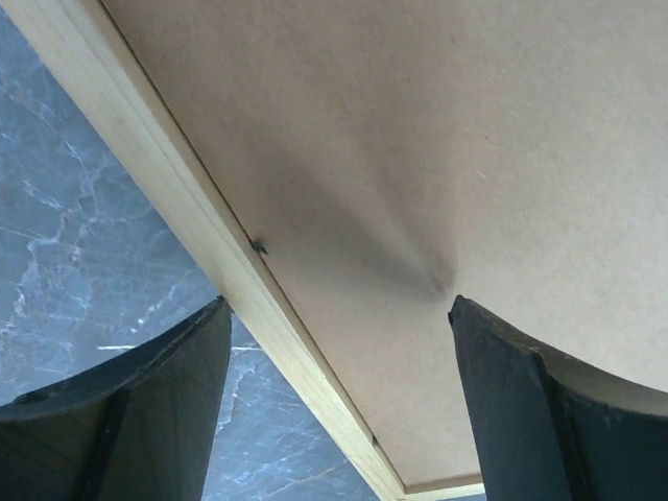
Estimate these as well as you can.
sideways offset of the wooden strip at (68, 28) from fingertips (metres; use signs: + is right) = -0.06
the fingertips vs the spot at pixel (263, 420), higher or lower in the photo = higher
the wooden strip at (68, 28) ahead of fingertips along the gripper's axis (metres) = 0.02
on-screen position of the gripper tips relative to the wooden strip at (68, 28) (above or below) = below
